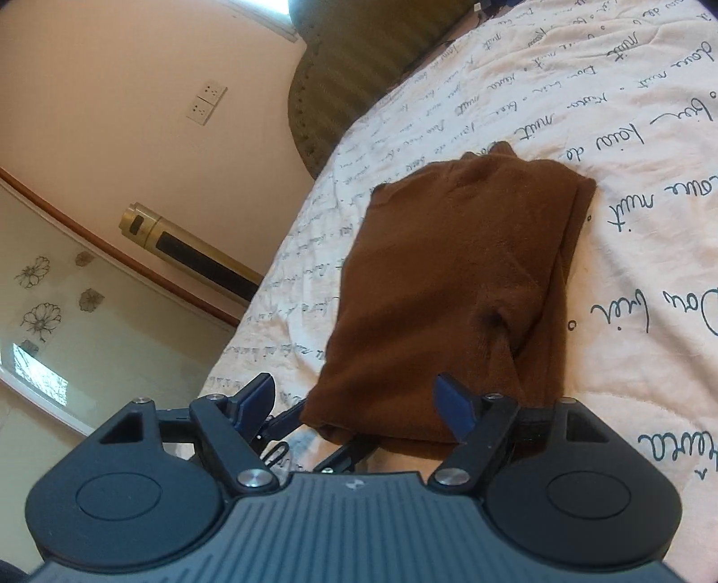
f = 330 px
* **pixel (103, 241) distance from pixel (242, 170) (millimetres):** 690
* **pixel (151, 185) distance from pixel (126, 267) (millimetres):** 364
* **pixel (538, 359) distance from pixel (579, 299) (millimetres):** 38
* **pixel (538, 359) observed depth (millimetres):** 144
